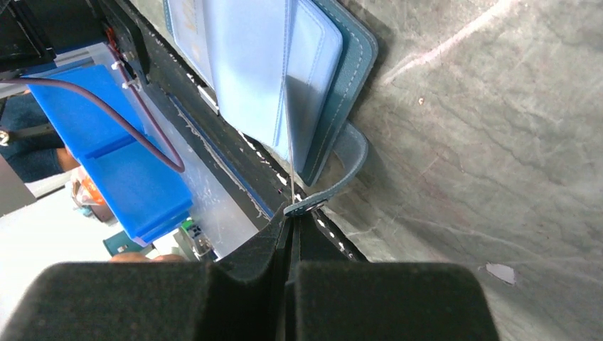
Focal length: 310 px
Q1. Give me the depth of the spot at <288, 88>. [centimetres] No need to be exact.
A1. Approx. 14 centimetres.

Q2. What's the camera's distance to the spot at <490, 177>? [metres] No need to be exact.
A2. Approx. 0.10 metres.

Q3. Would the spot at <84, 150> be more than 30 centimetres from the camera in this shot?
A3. Yes.

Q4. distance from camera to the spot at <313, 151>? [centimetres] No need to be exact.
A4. Approx. 16 centimetres.

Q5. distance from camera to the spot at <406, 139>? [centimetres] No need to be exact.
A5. Approx. 11 centimetres.

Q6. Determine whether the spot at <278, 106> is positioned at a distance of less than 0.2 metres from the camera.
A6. Yes.

